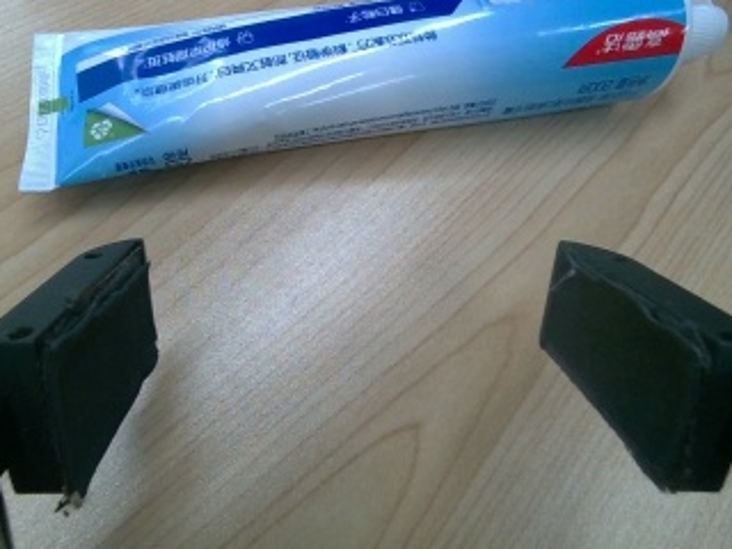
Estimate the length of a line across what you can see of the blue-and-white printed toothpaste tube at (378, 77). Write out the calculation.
Actual span ≈ 21.0 cm
Endpoints: (30, 114), (719, 42)
Apparent span = √((719 - 30)² + (114 - 42)²) = 693 px
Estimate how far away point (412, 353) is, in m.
0.125
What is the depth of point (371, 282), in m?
0.132
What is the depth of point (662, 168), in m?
0.162
